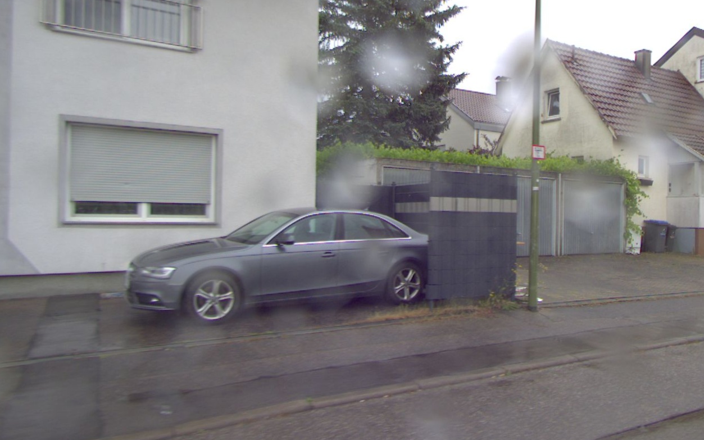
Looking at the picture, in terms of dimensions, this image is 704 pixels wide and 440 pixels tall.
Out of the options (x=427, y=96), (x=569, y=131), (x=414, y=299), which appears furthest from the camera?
(x=427, y=96)

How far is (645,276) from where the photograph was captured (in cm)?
1124

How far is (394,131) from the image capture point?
77.2 feet

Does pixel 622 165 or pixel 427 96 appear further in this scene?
pixel 427 96

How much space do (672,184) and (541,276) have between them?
11.8 m

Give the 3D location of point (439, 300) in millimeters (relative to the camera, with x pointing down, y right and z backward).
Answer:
(1109, 1259, -7825)

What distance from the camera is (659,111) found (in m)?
19.1

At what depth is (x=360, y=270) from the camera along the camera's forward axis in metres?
7.88

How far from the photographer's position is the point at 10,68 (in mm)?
8607

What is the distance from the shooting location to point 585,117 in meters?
18.2

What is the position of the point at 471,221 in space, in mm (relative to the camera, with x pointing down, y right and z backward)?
(23, 1771, -8057)

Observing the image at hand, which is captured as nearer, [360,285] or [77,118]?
[360,285]

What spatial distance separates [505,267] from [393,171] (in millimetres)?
5563

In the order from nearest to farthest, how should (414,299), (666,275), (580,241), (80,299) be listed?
1. (414,299)
2. (80,299)
3. (666,275)
4. (580,241)

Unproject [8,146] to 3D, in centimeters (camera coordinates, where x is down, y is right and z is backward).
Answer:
(-101, -487, -867)

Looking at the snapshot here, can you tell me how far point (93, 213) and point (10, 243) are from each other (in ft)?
3.61

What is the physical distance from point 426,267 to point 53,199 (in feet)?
18.5

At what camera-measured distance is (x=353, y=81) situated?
24836mm

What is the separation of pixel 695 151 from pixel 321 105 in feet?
48.7

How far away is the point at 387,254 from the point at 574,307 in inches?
116

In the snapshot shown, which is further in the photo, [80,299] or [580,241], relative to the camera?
[580,241]

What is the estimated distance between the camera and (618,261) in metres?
13.5

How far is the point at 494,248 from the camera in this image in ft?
26.9
